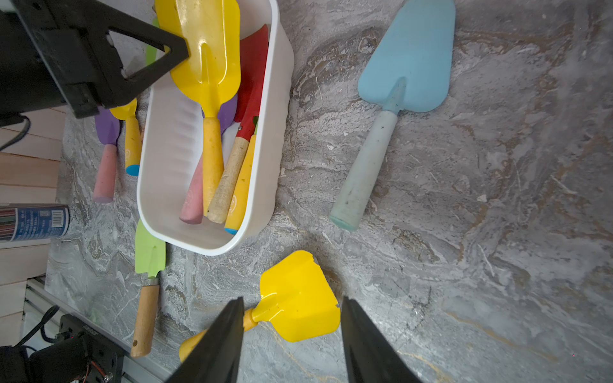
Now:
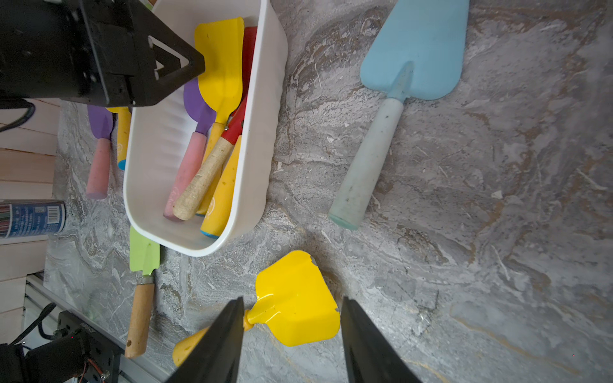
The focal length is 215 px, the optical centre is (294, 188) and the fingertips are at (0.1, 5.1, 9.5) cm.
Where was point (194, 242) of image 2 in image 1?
[207, 242]
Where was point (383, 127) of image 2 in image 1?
[379, 136]
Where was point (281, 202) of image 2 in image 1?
[284, 205]
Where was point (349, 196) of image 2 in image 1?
[348, 199]
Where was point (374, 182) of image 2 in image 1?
[371, 186]
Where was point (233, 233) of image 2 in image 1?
[247, 232]
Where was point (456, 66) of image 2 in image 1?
[444, 82]
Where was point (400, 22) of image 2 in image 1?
[394, 41]
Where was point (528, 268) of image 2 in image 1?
[510, 265]
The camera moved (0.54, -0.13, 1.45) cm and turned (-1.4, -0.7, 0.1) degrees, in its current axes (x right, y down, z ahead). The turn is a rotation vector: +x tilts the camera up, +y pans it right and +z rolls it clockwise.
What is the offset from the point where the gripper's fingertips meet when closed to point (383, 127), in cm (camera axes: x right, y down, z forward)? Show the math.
Match in image 1: (379, 136)
Lens distortion: small
Without the rotation = (379, 136) rotated by (1.4, 0.7, -0.1) degrees = (383, 130)
Shift in y = 130 - 127 = 3 px, too small to triangulate
Estimated depth ~ 16.8 cm
Right of the camera ~ 7.0 cm
Down from the camera ~ -4.5 cm
From the fingertips = (right, down, depth) - fingertips = (7.0, -4.5, 16.8) - (0.1, 5.1, 9.5) = (6.9, -9.6, 7.3) cm
Between the fingers? no
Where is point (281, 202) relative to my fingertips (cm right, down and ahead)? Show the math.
Match in image 1: (284, 205)
Lens distortion: small
Without the rotation = (284, 205) rotated by (1.4, 0.7, -0.1) degrees = (287, 200)
Shift in x = 287 - 281 = 6 px, too small to triangulate
Estimated depth ~ 22.9 cm
Right of the camera = (x - centre x) * depth / focal length = (281 - 294) * 22.9 / 215 = -1.4 cm
Down from the camera = (y - centre y) * depth / focal length = (202 - 188) * 22.9 / 215 = 1.5 cm
From the fingertips = (right, down, depth) - fingertips = (-1.4, 1.5, 22.9) - (0.1, 5.1, 9.5) = (-1.5, -3.6, 13.4) cm
Between the fingers? no
